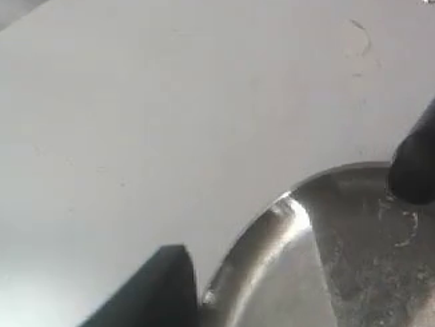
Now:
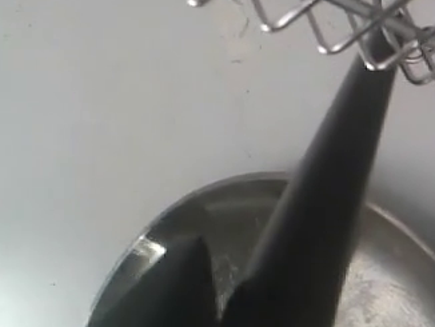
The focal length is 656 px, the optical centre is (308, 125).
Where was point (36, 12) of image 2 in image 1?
[187, 34]
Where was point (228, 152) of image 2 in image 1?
[342, 150]
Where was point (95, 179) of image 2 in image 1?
[225, 168]
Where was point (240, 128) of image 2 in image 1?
[354, 131]
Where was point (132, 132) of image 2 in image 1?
[261, 132]
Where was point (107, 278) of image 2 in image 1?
[231, 246]
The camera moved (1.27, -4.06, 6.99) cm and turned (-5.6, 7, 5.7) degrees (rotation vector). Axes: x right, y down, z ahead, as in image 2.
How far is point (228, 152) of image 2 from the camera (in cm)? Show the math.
In image 1: (342, 150)
Lens distortion: small
Corrected for the turn = (342, 150) rotated by (5.6, -7, -5.7) degrees = (261, 86)
Parallax in y = 86 - 152 = -66 px
Pixels from centre = 86 - 125 = -39 px
Depth = (focal length * move down - pixels from centre * move ahead) / parallax = (656 * (-4.06) - (-39) * 6.99) / (-66) = (-2663.36 - (-272.61)) / (-66) = -2390.75 / (-66) = 36.2 cm
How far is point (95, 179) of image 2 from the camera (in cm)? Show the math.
In image 1: (225, 168)
Lens distortion: small
Corrected for the turn = (225, 168) rotated by (5.6, -7, -5.7) degrees = (144, 116)
Parallax in y = 116 - 179 = -63 px
Pixels from centre = 116 - 125 = -9 px
Depth = (focal length * move down - pixels from centre * move ahead) / parallax = (656 * (-4.06) - (-9) * 6.99) / (-63) = (-2663.36 - (-62.91)) / (-63) = -2600.45 / (-63) = 41.3 cm
